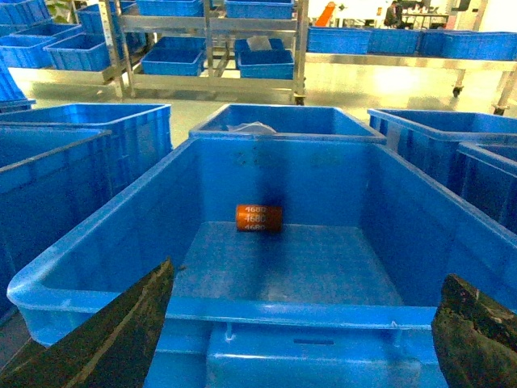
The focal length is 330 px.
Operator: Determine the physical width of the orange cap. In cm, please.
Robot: 4.2 cm
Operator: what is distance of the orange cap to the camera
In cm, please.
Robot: 53.9 cm
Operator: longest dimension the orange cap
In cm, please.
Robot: 7.7 cm
